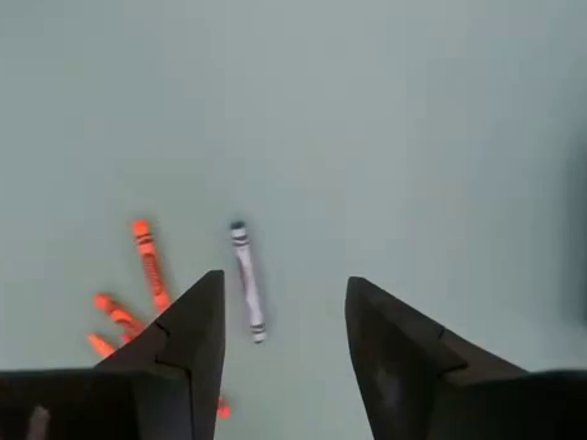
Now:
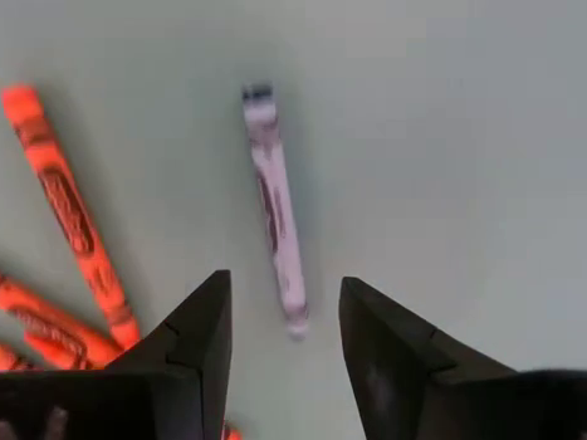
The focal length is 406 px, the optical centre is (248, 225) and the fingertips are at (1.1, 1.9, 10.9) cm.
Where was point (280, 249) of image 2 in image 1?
[249, 292]
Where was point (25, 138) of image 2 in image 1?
[139, 241]
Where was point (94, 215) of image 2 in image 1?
[163, 277]
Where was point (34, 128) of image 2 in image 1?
[143, 237]
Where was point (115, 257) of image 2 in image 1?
[170, 297]
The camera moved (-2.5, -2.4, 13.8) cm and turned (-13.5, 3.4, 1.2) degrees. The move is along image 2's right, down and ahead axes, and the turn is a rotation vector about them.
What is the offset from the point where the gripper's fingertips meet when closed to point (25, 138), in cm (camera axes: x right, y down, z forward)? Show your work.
Same point in image 1: (139, 241)
Lens distortion: small
Corrected for the turn = (139, 241) rotated by (13.5, -3.4, -1.2) degrees = (110, 146)
Disparity in x = 110 − 25 = 85 px
Pixels from centre = 110 − 248 = -138 px
Depth = (focal length × move right − pixels from centre × move ahead) / disparity = (406 × (-2.5) − (-138) × 13.8) / 85 = (-1015 − (-1904.4)) / 85 = 889.4 / 85 = 10.5 cm
Right of the camera = (x − centre x) × depth / focal length = (25 − 248) × 10.5 / 406 = -5.8 cm
Down from the camera = (y − centre y) × depth / focal length = (138 − 225) × 10.5 / 406 = -2.2 cm
Offset = (right, down, depth) − fingertips = (-5.8, -2.2, 10.5) − (1.1, 1.9, 10.9) = (-6.9, -4.1, -0.4) cm
Is that point where the fingertips would close? no
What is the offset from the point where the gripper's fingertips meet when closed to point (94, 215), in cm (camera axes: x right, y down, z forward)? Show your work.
Same point in image 1: (163, 277)
Lens distortion: small
Corrected for the turn = (163, 277) rotated by (13.5, -3.4, -1.2) degrees = (138, 183)
Disparity in x = 138 − 94 = 44 px
Pixels from centre = 138 − 248 = -110 px
Depth = (focal length × move right − pixels from centre × move ahead) / disparity = (406 × (-2.5) − (-110) × 13.8) / 44 = (-1015 − (-1518)) / 44 = 503 / 44 = 11.4 cm
Right of the camera = (x − centre x) × depth / focal length = (94 − 248) × 11.4 / 406 = -4.3 cm
Down from the camera = (y − centre y) × depth / focal length = (215 − 225) × 11.4 / 406 = -0.3 cm
Offset = (right, down, depth) − fingertips = (-4.3, -0.3, 11.4) − (1.1, 1.9, 10.9) = (-5.4, -2.2, 0.5) cm
Is that point where the fingertips would close? no
